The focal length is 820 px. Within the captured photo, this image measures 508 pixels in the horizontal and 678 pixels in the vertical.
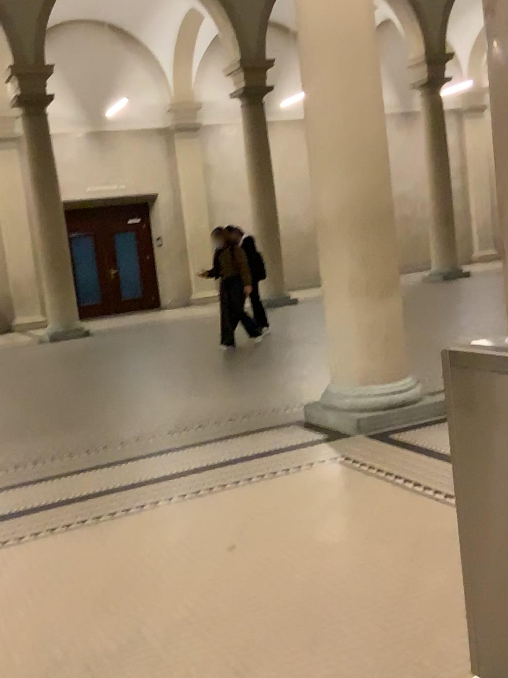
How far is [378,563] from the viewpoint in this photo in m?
3.36

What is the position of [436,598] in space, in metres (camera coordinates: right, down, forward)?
(0.66, 0.93, 3.00)

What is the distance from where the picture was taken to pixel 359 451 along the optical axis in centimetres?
498

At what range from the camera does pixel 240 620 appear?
2970mm

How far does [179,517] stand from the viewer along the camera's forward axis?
13.7 feet

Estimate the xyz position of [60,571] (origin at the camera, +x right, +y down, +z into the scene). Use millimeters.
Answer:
(-858, 1029, 3604)

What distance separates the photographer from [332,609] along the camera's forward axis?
2992 millimetres

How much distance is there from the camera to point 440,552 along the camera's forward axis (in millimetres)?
3398

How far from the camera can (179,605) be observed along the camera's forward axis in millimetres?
3146

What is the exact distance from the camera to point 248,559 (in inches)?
139

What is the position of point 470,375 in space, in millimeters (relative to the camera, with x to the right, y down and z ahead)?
(485, 81, 1859)

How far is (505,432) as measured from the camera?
150 cm
